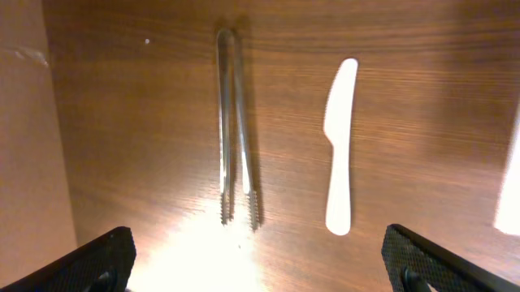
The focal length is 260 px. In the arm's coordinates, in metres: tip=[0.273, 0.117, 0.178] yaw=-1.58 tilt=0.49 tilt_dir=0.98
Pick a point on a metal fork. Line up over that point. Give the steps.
Metal fork: at (226, 39)
Spot straight below the gripper: (336, 148)
Error right in the picture ≈ -0.121 m
Error up in the picture ≈ 0.111 m
Picture right, in the arm's axes = (cos(yaw), sin(yaw)) = (cos(-1.58), sin(-1.58)) = (-0.009, -1.000)
Picture up, in the arm's axes = (-sin(yaw), cos(yaw)) = (1.000, -0.009)
Move = error right * picture right + error up * picture up = -0.121 * (-0.009, -1.000) + 0.111 * (1.000, -0.009) = (0.112, 0.120) m
Target = tip + move = (0.273, 0.117) + (0.112, 0.120) = (0.385, 0.237) m
Distance to move = sqrt(0.112^2 + 0.120^2) = 0.164 m
Lined up already (within 0.02 m)? 0.164 >= 0.02, so no
